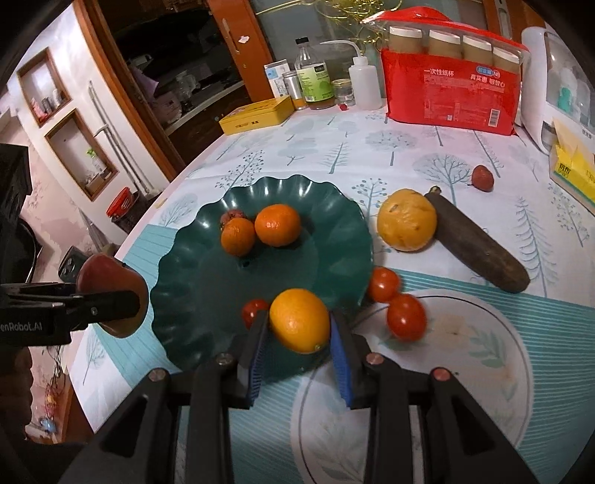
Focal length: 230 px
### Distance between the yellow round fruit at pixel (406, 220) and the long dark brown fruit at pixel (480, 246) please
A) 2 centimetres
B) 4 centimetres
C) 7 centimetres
C

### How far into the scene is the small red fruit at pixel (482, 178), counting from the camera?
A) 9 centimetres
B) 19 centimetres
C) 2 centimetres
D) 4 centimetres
B

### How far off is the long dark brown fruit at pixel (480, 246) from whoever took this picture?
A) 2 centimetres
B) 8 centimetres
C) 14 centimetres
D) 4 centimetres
C

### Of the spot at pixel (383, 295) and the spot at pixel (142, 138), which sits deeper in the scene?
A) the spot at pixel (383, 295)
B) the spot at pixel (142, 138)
B

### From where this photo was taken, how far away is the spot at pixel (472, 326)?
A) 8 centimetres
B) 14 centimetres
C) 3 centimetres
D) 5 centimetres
B

